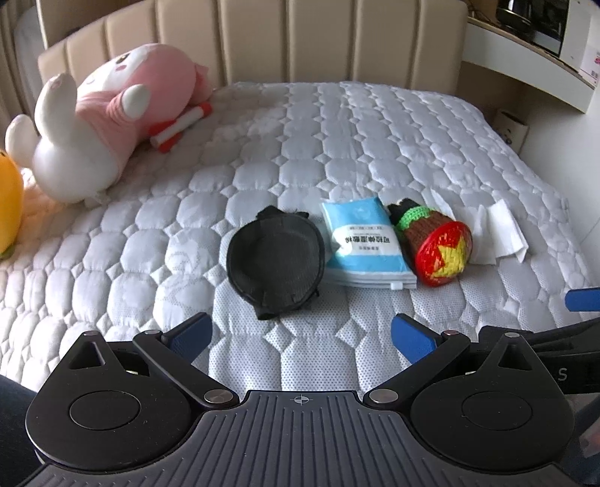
### From the camera's viewpoint, should the black eye mask at column 276, row 262 be moved right or left to close the sideways gap to the white tissue at column 491, row 232?
right

### If the black eye mask at column 276, row 262 tows the yellow star at column 452, row 260 behind it, which way is the pair heading in the image, right or left?
left

### Which way must the camera pan, right or left, for the yellow star at column 452, row 260 to leave the frame without ever passing the middle?
left

